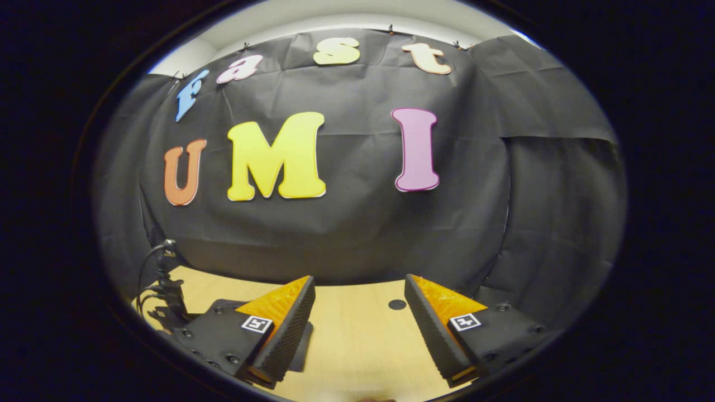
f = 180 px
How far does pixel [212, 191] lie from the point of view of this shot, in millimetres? 549 mm
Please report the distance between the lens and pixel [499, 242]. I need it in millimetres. 678 mm
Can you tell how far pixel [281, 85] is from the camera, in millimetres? 542 mm
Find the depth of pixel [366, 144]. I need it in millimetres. 585 mm
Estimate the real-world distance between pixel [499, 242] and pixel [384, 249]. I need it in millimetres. 607 mm
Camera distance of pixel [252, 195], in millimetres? 569 mm
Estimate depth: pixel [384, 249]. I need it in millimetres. 663 mm
